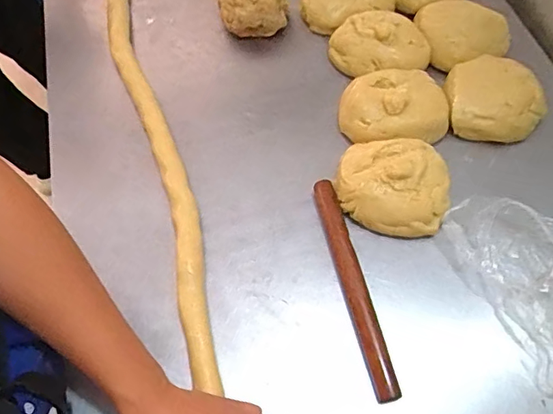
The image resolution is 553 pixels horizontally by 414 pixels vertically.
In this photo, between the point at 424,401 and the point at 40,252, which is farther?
the point at 424,401

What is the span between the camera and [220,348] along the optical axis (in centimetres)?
56.3

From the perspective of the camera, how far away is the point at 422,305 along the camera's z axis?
57.9 centimetres

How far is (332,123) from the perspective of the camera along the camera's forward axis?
0.700m

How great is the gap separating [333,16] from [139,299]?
52.2cm

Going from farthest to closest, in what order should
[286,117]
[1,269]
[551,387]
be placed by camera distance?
[286,117], [551,387], [1,269]

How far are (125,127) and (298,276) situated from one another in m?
0.355

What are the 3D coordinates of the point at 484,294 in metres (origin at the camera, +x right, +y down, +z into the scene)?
(0.250, 0.106, 0.575)

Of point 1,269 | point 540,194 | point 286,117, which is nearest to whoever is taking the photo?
point 1,269

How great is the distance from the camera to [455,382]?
0.540m

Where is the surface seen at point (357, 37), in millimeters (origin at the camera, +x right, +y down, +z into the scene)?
(122, -255, 716)

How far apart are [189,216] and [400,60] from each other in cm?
38.3

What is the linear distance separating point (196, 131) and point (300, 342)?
345mm

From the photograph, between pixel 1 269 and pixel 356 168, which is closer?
pixel 1 269

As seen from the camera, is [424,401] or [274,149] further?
[274,149]

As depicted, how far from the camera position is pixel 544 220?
0.582 m

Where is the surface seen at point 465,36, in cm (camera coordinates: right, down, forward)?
(28.4, -25.7, 71.6)

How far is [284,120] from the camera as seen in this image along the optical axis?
719 millimetres

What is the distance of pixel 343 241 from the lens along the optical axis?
0.600 meters

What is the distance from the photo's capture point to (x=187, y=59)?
0.767m

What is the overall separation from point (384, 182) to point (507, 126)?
0.207 meters

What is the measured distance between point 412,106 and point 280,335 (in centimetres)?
35.2

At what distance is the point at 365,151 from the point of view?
638 millimetres
